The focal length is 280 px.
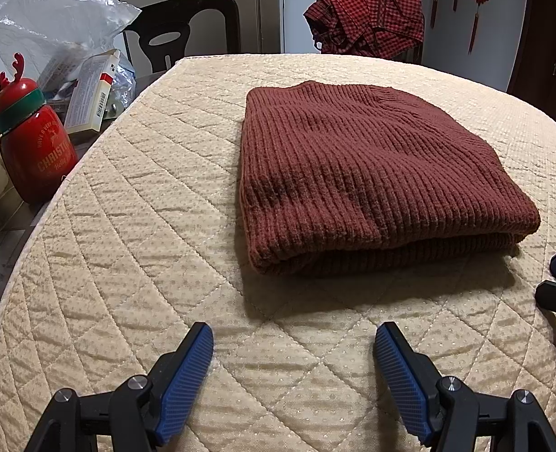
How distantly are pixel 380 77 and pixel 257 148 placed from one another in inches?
13.37

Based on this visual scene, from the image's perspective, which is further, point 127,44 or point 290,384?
point 127,44

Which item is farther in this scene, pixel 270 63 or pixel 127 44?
pixel 127 44

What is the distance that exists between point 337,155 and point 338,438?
12.7cm

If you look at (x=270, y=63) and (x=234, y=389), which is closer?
(x=234, y=389)

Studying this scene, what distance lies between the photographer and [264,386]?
3.85 inches

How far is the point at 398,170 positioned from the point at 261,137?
0.270ft

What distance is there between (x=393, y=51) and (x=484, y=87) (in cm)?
56.0

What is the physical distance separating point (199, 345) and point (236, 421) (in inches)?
1.34

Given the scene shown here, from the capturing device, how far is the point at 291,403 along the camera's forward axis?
9.2 cm

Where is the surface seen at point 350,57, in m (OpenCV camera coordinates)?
(0.138, -0.340, 0.468)

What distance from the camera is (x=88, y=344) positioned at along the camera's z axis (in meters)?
0.11

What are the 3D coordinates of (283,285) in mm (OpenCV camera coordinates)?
(3, 28, 131)

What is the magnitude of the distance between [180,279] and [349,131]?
0.13 metres

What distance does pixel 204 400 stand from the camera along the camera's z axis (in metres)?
0.09

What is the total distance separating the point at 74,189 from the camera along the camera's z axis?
0.20 meters

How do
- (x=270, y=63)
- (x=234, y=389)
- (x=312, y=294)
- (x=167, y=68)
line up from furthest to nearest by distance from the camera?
1. (x=167, y=68)
2. (x=270, y=63)
3. (x=312, y=294)
4. (x=234, y=389)

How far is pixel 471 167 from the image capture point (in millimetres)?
138

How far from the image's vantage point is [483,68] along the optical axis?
164.4 cm

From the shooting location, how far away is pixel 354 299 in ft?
0.41

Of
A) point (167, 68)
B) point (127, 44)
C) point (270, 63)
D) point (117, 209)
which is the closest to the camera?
point (117, 209)

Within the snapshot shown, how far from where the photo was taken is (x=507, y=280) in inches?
4.98

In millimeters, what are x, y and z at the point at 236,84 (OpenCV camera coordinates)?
(-59, -195, 344)
